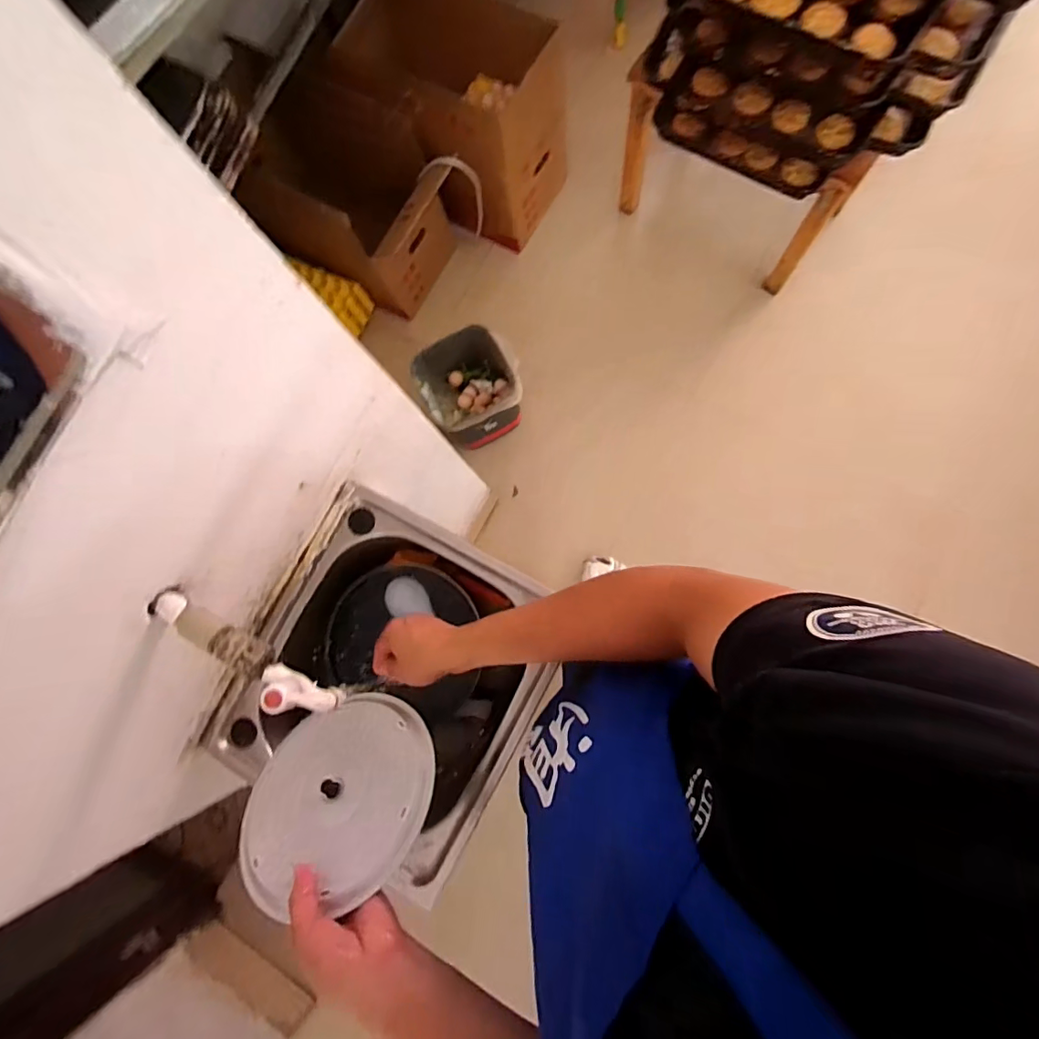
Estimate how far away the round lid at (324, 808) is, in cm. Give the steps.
Edges: (404, 703), (268, 917)
Physical size ≈ 26.7 cm
Size in pixels = sqrt((404 - 268)^2 + (917 - 703)^2) = 254 px
Focal length ≈ 510 px
Depth = focal length * physical size / size in pixels = 510 * 26.7 / 254 = 53.6 cm
